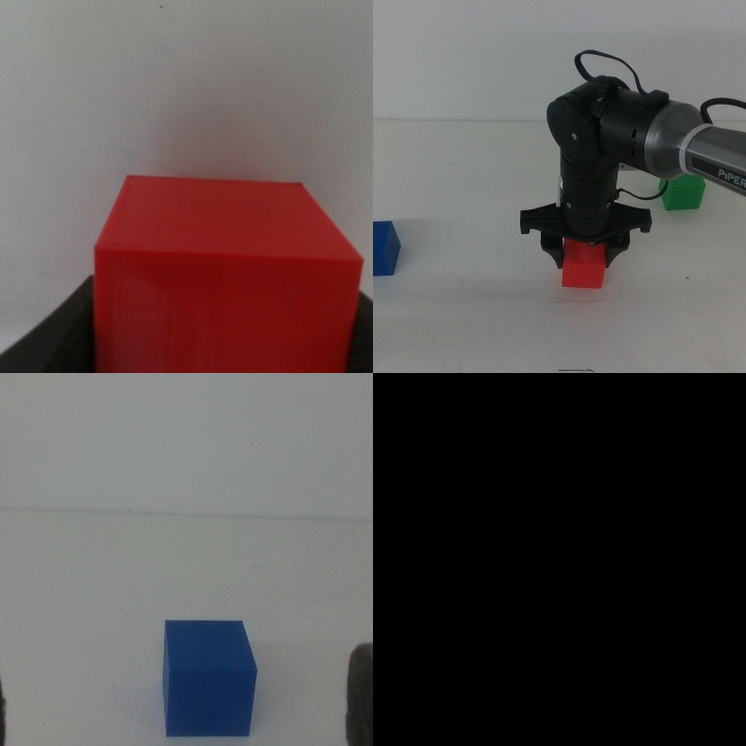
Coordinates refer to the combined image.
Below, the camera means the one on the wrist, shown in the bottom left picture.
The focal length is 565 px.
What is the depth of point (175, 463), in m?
0.622
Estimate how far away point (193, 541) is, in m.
0.598
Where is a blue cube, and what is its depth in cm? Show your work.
Position in the image: (208, 676)
Edge pixels: (210, 621), (210, 736)
Apparent size = 736 - 621 = 115 px
True size ~ 6.9 cm
Depth = focal length * true size / apparent size = 565 * 6.9 / 115 = 33.9 cm
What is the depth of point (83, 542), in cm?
59.1
